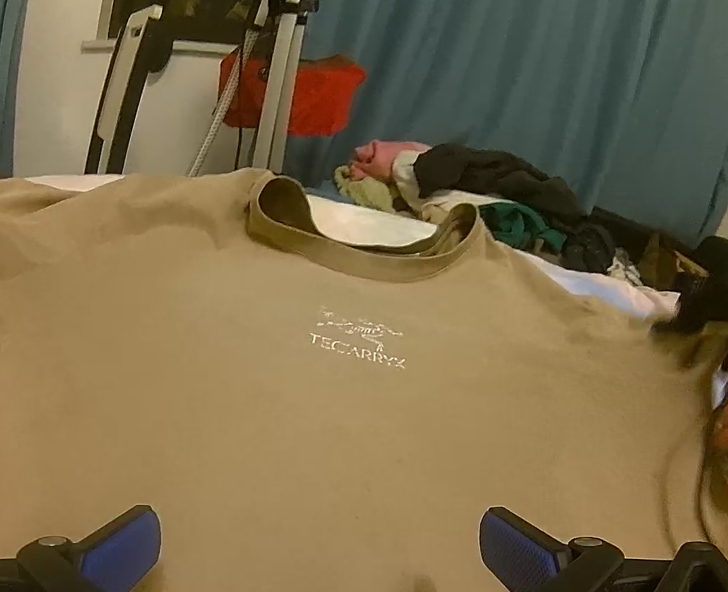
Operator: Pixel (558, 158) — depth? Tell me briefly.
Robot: From the lens, pixel (558, 158) is about 1525 millimeters away.
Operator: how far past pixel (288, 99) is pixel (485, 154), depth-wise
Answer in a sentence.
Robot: The front-to-back separation from pixel (288, 99) back to pixel (485, 154) is 167 millimeters.
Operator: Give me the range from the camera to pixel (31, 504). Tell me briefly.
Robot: The photo places pixel (31, 504) at a depth of 150 millimeters.
